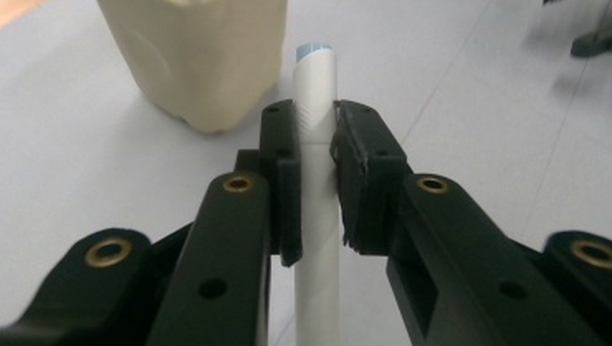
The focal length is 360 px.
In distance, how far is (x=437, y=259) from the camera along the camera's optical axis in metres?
0.065

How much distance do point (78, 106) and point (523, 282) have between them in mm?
270

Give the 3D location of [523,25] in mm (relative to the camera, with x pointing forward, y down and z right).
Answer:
(325, -132, 195)

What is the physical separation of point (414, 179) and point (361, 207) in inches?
0.54

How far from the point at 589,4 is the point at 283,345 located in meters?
0.411

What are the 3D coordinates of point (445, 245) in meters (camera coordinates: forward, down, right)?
(0.063, 0.012, 0.024)

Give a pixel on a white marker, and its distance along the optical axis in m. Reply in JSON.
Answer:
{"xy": [316, 216], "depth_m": 0.101}

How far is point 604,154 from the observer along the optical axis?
267 millimetres

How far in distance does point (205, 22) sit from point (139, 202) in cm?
11.8

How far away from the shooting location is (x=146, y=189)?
21.7 cm

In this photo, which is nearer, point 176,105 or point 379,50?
point 176,105

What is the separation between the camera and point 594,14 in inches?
13.51

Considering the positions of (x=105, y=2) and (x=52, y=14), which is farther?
(x=52, y=14)

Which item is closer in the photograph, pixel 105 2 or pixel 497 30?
pixel 105 2

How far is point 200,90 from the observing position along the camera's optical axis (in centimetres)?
19.0

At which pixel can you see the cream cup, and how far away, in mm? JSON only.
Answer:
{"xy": [196, 37], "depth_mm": 157}

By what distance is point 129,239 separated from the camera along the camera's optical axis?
0.214ft

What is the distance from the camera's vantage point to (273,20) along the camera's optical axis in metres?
0.199

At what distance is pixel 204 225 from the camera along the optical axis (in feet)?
0.218
